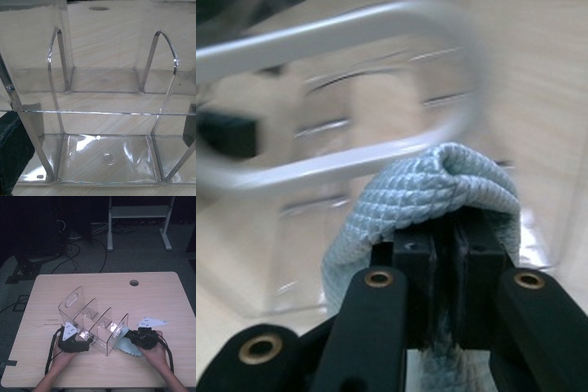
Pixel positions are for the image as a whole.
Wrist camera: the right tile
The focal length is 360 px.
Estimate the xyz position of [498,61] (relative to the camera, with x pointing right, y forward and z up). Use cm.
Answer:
(9.2, 30.1, 11.5)

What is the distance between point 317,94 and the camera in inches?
12.76

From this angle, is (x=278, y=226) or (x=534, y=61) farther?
(x=534, y=61)

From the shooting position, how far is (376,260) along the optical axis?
86 mm

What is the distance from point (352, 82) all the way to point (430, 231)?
0.884 ft

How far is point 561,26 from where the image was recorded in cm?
32.1

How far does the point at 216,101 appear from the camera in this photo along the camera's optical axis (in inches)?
13.74

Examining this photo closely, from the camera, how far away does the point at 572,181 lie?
201 millimetres

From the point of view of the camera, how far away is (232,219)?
0.235 meters

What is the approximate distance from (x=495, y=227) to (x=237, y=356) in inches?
2.84

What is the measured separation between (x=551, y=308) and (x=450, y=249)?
29mm

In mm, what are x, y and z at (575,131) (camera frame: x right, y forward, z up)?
(119, 228, 42)

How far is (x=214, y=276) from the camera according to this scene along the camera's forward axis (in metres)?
0.207

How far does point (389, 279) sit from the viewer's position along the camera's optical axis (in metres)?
0.070

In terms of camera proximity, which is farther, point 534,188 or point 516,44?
point 516,44

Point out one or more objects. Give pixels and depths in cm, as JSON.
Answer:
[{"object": "cloth", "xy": [428, 196], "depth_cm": 8.6}, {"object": "oval handle cutout", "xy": [297, 105], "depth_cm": 31.8}]

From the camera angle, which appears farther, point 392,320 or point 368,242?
point 368,242

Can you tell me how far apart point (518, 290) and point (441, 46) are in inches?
12.55
